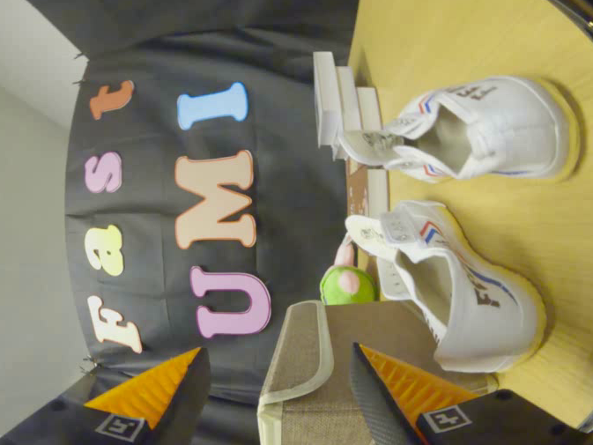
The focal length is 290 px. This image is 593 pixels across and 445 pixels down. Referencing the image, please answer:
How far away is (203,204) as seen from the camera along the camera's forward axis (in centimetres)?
91.4

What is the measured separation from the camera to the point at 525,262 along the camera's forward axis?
0.494 feet

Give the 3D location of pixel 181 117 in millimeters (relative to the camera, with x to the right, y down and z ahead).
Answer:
(-393, -428, 897)

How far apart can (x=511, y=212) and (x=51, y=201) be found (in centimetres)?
152.5

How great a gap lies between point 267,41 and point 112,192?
2.768 ft

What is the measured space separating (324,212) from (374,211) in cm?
43.7

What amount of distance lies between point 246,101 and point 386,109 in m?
0.636

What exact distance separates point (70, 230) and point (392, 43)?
4.136ft

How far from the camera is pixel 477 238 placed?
0.700ft

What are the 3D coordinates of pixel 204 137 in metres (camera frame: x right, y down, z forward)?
(-0.302, -0.330, 0.901)

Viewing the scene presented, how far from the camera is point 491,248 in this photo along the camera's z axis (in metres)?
0.193

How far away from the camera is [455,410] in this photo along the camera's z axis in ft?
0.196

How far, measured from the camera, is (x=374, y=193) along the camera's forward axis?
47.7 cm

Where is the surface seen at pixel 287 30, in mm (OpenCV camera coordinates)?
(-16, -766, 787)

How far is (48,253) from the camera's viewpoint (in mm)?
973

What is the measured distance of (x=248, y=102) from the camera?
2.918ft

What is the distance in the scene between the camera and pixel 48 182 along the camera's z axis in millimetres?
984

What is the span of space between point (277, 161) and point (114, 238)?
2.215ft
